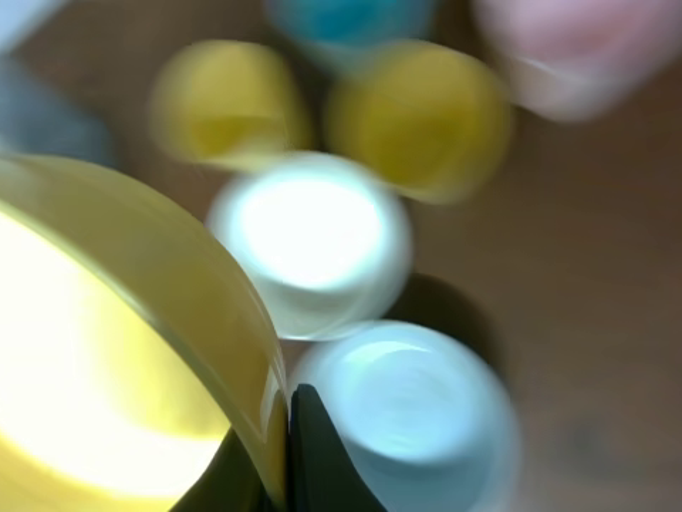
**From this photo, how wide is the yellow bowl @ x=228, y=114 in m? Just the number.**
0.086

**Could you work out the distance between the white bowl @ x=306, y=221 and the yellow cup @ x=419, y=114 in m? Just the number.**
0.108

